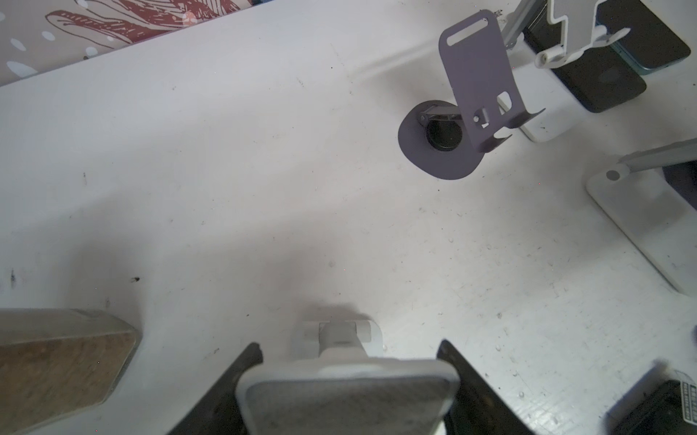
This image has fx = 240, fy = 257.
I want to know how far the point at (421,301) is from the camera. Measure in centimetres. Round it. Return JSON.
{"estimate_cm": 19}
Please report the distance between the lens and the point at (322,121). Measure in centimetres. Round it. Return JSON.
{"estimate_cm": 25}
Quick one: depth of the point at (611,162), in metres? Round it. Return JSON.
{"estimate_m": 0.23}
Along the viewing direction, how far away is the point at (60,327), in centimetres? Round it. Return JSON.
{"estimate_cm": 14}
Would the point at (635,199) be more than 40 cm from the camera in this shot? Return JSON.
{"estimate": false}
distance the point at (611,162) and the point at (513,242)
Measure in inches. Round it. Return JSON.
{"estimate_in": 5}
